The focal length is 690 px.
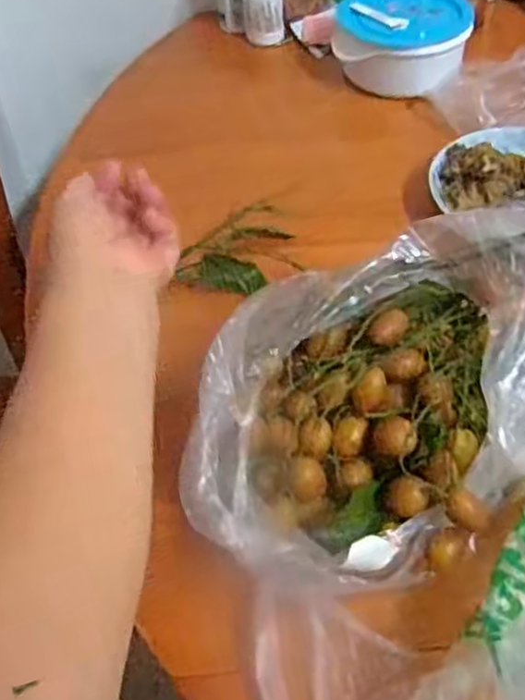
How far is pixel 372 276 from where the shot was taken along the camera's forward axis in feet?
1.39

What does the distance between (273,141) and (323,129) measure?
0.197 ft

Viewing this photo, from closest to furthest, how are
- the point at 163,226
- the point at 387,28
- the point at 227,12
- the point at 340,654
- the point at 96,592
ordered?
the point at 96,592
the point at 340,654
the point at 163,226
the point at 387,28
the point at 227,12

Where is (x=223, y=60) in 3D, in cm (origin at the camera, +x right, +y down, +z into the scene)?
(-5.2, -39.3, 91.3)

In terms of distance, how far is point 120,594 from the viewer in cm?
31.1

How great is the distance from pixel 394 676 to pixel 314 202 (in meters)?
0.47

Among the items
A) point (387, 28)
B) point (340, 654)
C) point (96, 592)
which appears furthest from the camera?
point (387, 28)

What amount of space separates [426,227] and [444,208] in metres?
0.20

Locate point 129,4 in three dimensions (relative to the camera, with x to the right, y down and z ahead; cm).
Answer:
(-20.5, -53.9, 105.2)

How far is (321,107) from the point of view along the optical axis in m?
0.81

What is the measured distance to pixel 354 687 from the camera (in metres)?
0.39

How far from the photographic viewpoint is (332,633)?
15.65 inches

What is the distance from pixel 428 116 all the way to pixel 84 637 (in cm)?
64.6

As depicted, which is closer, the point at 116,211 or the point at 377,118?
the point at 116,211

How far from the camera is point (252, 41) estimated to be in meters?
0.89

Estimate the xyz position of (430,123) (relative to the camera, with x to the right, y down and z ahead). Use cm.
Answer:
(18.6, -25.2, 73.6)

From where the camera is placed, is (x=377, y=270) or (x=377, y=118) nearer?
(x=377, y=270)

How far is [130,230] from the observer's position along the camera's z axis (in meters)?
0.47

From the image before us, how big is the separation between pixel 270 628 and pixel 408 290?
0.21 m

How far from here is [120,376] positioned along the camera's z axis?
34.7cm

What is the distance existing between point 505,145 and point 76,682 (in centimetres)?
59.7

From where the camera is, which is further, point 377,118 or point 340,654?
point 377,118

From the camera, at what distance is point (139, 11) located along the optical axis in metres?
1.07
